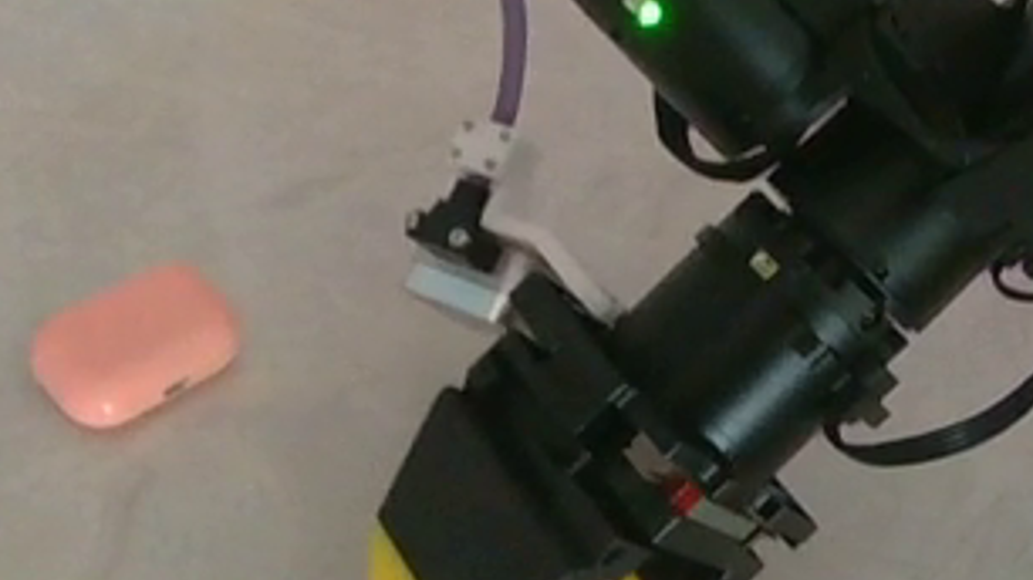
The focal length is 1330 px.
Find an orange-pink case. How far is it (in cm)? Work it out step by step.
Location: (113, 355)
Opposite edges: (46, 390), (224, 301)
Size in pixels = √((224 − 46)² + (390 − 301)²) = 199 px
True size ≈ 5.9 cm
Distance from the camera = focal length × true size ÷ size in pixels = 1330 × 5.9 ÷ 199 = 39.4 cm
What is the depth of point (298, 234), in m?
0.485
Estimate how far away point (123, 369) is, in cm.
40.6
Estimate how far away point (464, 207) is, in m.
0.376
